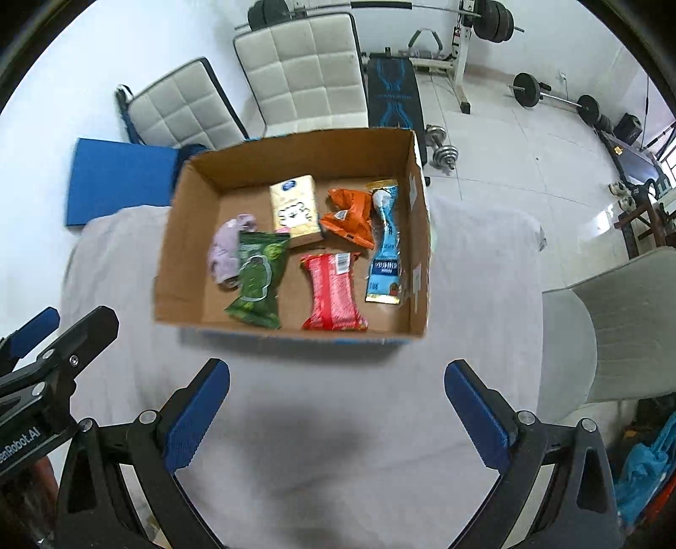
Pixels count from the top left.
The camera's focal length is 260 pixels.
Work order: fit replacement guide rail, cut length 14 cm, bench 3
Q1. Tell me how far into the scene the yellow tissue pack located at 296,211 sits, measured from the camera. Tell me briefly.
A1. Somewhere near 34.2 cm.

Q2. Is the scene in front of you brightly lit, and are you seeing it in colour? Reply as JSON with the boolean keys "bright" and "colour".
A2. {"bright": true, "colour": true}

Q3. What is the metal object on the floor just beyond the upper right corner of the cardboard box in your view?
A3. It is a dumbbell.

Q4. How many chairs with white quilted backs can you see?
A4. There are two chairs with white quilted backs.

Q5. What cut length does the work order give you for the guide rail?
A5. 14 cm

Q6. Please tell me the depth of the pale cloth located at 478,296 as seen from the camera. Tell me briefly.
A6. It's 32.8 cm away.

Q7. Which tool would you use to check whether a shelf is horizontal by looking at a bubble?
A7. A spirit level

